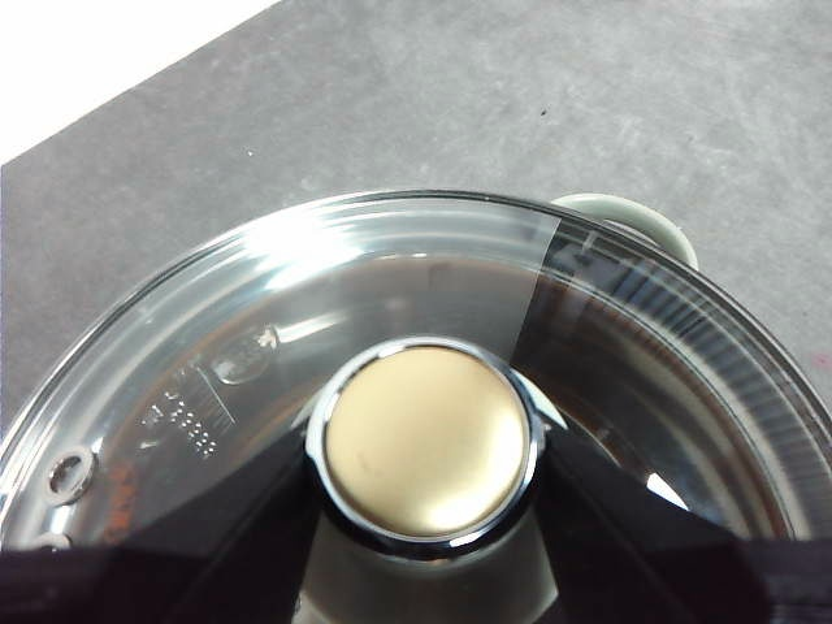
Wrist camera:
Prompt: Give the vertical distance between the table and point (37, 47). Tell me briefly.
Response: It's 6 centimetres up.

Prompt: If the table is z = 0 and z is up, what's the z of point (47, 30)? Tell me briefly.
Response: Its height is 7 centimetres.

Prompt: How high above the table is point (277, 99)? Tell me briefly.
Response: It's 0 centimetres up.

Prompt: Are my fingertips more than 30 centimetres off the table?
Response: No

